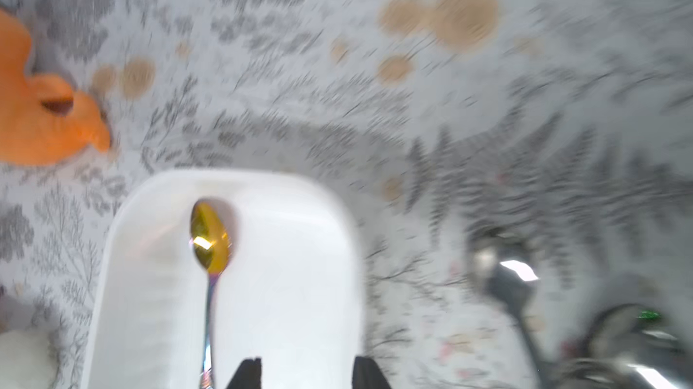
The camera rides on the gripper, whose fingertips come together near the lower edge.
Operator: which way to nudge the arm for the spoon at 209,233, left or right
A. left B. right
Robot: A. left
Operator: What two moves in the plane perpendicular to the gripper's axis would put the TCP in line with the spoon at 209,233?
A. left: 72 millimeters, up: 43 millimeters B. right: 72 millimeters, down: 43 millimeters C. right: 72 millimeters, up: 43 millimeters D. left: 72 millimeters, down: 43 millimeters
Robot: D. left: 72 millimeters, down: 43 millimeters
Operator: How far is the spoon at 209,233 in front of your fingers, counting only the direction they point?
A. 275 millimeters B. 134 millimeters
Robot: B. 134 millimeters
